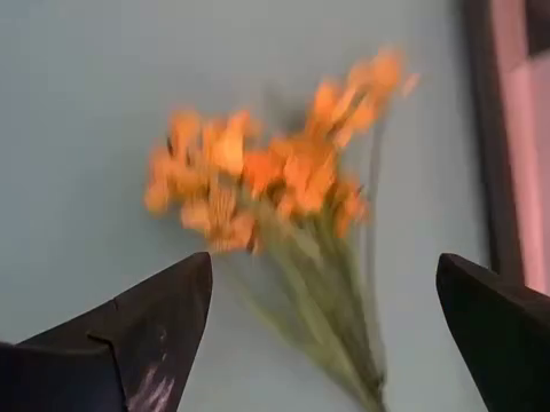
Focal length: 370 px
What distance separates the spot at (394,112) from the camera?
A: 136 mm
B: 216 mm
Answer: B: 216 mm
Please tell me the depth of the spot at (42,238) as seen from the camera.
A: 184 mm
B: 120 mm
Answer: A: 184 mm
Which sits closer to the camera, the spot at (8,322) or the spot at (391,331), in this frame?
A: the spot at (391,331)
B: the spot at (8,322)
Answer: B: the spot at (8,322)
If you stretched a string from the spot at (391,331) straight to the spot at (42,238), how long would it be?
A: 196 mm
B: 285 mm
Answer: A: 196 mm
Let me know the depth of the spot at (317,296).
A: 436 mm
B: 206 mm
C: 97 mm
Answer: B: 206 mm
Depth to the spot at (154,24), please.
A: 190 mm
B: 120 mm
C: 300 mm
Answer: A: 190 mm
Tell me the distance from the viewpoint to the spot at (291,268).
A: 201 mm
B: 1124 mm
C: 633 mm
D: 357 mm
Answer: A: 201 mm
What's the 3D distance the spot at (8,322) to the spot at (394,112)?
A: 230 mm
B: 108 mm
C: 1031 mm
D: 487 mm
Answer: A: 230 mm
